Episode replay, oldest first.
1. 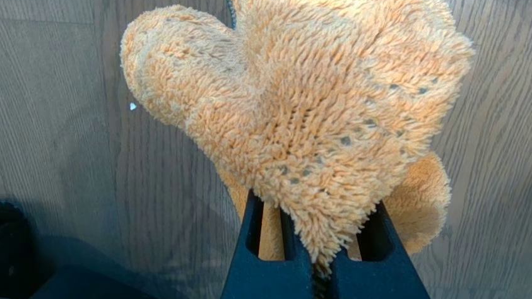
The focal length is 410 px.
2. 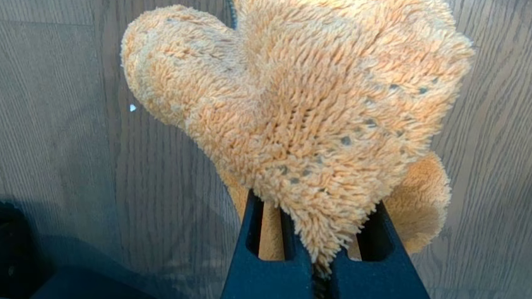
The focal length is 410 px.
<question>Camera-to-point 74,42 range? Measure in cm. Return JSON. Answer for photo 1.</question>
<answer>{"result_cm": 39.8}</answer>
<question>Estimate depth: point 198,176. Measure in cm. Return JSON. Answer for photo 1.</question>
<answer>{"result_cm": 45.5}</answer>
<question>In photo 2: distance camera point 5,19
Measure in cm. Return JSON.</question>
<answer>{"result_cm": 39.2}</answer>
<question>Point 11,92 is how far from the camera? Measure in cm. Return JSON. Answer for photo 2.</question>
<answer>{"result_cm": 42.4}</answer>
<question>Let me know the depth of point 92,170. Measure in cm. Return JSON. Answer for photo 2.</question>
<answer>{"result_cm": 45.8}</answer>
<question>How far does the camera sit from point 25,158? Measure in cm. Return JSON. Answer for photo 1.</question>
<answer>{"result_cm": 45.7}</answer>
